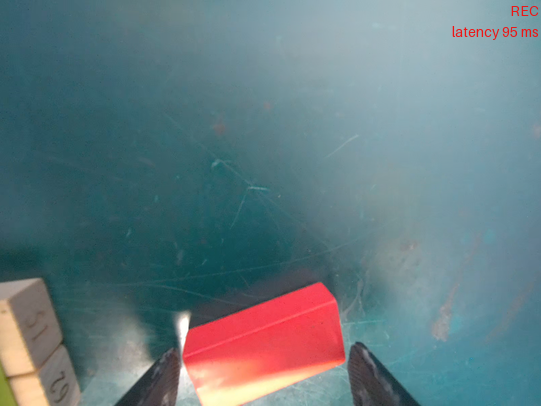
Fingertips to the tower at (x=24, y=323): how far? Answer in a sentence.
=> The tower at (x=24, y=323) is located 8.1 centimeters from the end effector's fingertips.
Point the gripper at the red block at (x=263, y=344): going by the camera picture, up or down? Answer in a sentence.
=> For the jaws to point directly at the red block at (x=263, y=344), the camera frame direction is up.
